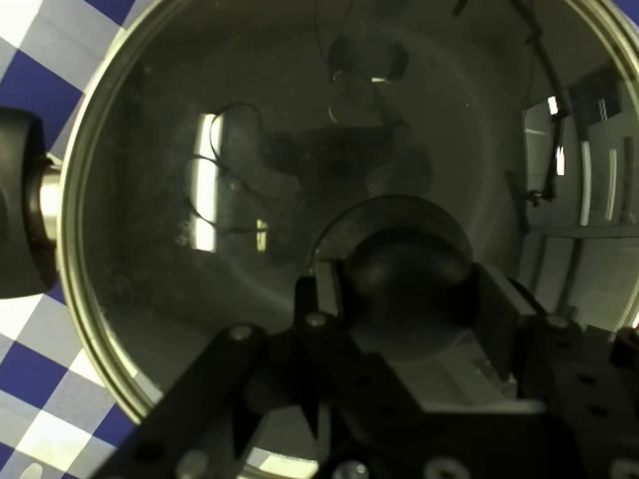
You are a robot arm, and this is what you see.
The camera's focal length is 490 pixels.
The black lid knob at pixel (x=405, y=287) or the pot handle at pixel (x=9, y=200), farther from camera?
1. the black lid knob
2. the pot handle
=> 2.
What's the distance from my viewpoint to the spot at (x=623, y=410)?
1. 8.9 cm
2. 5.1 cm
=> 1.
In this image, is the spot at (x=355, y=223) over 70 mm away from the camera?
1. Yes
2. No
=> 1.
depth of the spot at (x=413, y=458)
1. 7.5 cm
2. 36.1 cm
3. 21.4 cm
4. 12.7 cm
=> 1.
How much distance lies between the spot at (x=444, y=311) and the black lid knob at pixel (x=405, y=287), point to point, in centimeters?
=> 1.5 cm
